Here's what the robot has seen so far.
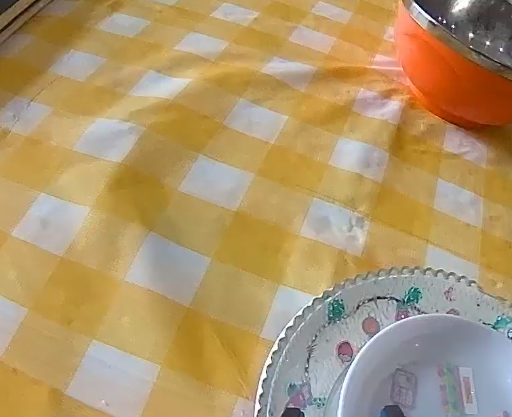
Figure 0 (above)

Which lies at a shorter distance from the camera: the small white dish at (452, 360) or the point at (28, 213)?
The small white dish at (452, 360)

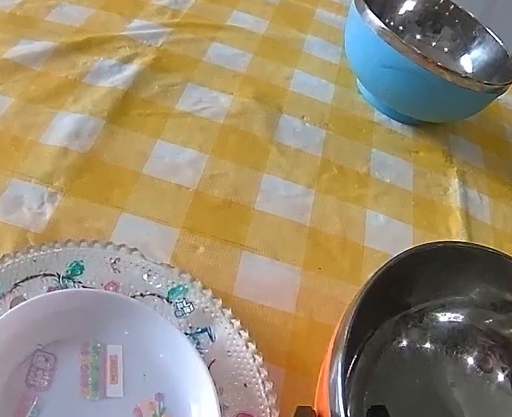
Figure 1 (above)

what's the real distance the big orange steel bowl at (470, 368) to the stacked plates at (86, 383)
14.6 centimetres

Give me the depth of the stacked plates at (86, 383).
17.0 centimetres

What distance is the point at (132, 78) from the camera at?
29.9 centimetres

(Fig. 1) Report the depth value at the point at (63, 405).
16.2 centimetres

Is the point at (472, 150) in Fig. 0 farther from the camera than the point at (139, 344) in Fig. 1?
Yes

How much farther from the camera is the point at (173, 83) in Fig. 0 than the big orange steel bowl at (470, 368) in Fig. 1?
11.6 centimetres

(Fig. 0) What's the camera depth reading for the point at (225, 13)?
35.7 centimetres

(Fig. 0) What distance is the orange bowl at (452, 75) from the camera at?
27.0 centimetres

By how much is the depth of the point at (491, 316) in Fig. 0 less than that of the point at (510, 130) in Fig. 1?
19.4 centimetres

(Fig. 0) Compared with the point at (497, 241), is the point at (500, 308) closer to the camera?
Yes

